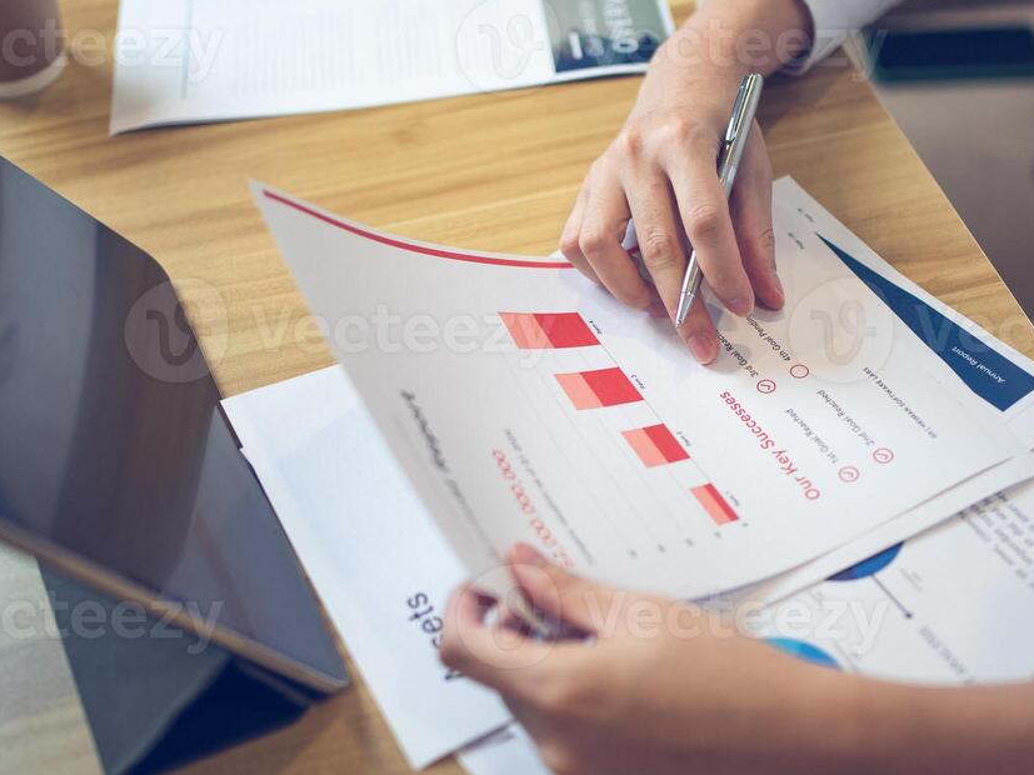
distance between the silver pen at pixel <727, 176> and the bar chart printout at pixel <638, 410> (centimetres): 13
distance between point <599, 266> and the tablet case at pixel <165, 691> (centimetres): 25
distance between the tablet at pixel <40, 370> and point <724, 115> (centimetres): 33
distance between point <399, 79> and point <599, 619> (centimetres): 36
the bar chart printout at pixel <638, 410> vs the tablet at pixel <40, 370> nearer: tablet
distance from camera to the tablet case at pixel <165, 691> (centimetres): 49
